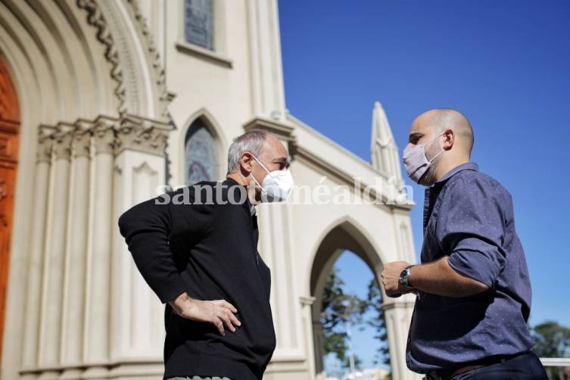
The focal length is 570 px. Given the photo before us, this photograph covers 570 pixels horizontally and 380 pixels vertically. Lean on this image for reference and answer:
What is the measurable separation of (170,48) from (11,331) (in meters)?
5.40

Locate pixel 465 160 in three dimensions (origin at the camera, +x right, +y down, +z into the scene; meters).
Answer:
(0.79, -0.13, 2.48)

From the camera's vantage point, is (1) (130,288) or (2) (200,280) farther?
(1) (130,288)

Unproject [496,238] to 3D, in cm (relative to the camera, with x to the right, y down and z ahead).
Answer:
(77, 18, 207)

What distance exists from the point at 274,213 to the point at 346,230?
3619mm

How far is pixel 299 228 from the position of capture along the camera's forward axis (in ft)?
39.0

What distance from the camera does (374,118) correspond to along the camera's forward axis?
55.1ft

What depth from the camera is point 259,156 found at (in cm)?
288

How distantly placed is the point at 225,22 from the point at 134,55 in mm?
3316

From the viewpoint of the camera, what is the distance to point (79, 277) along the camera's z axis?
756cm

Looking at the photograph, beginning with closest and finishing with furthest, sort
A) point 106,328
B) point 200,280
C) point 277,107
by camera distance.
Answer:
point 200,280 < point 106,328 < point 277,107

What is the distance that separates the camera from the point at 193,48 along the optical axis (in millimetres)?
10406

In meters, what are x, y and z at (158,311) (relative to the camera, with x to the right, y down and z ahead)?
(-1.70, 1.64, 7.63)

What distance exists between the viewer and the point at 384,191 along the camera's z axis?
46.6 ft

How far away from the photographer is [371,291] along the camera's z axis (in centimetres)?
3906

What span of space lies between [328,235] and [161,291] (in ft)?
42.9

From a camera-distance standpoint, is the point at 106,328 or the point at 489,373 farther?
the point at 106,328

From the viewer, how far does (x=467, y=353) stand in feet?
6.88

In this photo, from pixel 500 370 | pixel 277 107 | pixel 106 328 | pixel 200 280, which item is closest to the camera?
pixel 500 370

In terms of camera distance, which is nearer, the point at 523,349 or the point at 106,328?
the point at 523,349

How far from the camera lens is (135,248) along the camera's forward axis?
2.34 meters

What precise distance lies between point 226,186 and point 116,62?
6352mm

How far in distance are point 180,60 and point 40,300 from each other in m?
4.83
